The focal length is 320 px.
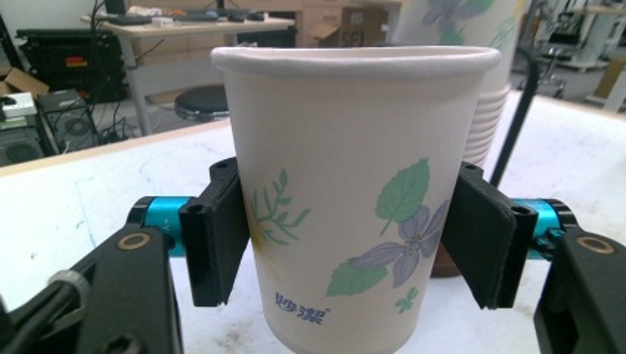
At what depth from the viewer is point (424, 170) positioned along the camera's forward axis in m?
0.067

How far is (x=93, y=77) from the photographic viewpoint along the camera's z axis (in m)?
2.186

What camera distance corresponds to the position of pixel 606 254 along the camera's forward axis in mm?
62

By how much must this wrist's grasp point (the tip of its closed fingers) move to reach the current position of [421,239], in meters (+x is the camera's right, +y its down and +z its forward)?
(0.017, 0.008, -0.035)

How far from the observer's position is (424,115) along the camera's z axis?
60 millimetres

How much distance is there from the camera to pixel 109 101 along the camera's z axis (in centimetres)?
226.2

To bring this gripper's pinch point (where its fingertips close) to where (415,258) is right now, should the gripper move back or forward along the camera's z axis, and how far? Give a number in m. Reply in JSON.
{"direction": "back", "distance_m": 0.033}

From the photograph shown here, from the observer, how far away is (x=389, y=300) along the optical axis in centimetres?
8.2

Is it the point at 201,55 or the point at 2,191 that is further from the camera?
the point at 201,55

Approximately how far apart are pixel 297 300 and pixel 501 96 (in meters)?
0.157

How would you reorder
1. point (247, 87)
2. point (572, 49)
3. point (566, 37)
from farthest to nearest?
point (566, 37) → point (572, 49) → point (247, 87)

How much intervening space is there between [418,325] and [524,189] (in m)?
0.198

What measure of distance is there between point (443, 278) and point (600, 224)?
157 mm

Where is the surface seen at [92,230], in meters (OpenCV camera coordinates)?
(-0.158, 0.039, 0.228)

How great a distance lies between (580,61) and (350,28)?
352.5cm

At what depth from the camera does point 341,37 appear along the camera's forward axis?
2.443 m

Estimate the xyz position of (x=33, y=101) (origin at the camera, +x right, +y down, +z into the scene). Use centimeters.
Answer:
(-108.6, -29.4, 123.3)

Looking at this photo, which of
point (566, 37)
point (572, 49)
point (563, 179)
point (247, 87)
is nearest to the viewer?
point (247, 87)

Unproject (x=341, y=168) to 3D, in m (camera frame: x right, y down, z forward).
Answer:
(0.006, -0.002, 0.063)

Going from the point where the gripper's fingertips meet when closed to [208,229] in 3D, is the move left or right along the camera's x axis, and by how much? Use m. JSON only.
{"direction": "left", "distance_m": 0.033}

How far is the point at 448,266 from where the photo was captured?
0.649ft

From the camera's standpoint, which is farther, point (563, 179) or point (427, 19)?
point (563, 179)

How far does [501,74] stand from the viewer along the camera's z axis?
0.164m

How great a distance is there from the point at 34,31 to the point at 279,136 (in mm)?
2686

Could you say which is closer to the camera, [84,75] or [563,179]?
[563,179]

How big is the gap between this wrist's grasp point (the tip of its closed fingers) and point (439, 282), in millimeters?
124

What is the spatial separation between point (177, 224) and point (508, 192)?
0.977ft
